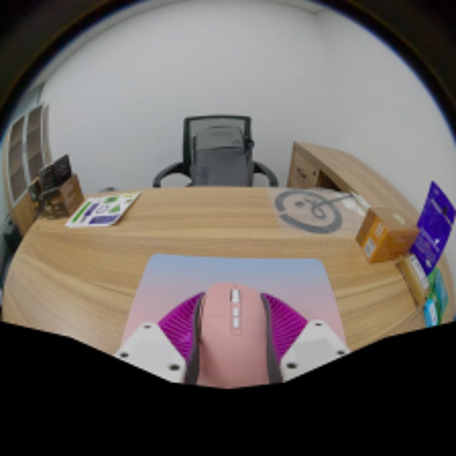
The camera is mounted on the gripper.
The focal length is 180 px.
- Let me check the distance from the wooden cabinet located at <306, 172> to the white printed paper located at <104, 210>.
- 92.5 cm
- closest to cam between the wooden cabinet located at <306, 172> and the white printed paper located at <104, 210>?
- the white printed paper
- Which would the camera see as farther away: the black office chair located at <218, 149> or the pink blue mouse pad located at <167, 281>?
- the black office chair
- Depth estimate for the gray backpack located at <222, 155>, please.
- 89.9 cm
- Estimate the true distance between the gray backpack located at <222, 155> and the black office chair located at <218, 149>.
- 4.3 cm
